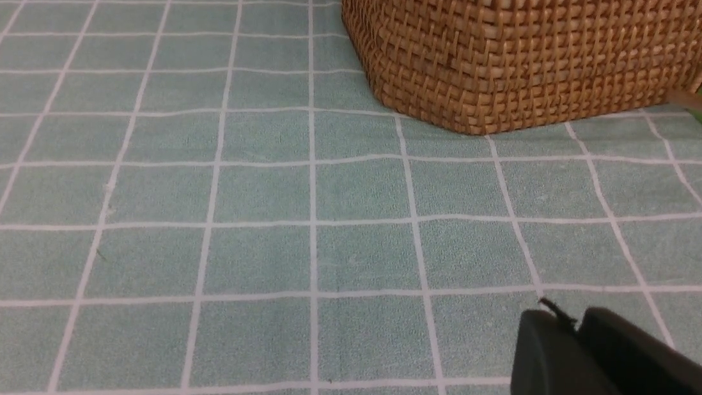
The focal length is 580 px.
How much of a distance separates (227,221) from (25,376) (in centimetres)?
9.9

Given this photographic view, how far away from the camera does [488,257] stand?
25.5cm

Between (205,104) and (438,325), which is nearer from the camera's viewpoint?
(438,325)

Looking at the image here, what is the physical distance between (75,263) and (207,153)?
8.3 cm

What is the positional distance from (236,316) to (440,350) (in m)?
0.08

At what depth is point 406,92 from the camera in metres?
0.32

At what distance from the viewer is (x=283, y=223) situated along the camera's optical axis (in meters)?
0.26

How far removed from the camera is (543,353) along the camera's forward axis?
0.313ft

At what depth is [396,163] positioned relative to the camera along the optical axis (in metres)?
0.29

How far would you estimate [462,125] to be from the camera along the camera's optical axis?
1.030 feet

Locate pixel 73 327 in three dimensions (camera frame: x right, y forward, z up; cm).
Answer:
(-10.7, 22.2, -5.0)

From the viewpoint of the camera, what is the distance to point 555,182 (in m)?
0.29

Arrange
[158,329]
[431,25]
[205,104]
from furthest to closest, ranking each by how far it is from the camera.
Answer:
[205,104]
[431,25]
[158,329]

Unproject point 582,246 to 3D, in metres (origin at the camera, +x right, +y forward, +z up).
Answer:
(0.104, 0.263, -0.022)

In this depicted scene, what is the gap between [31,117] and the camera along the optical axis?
12.12 inches

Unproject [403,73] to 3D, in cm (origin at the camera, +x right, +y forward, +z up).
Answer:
(2.8, 31.0, 6.6)

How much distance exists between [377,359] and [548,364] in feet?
0.44

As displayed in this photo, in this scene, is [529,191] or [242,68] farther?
[242,68]

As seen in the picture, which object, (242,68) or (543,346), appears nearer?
(543,346)

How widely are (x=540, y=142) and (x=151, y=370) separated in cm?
22.2

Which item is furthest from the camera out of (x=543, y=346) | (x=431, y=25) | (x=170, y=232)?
(x=431, y=25)

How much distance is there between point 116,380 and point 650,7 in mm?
291

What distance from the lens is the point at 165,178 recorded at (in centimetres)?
28.1
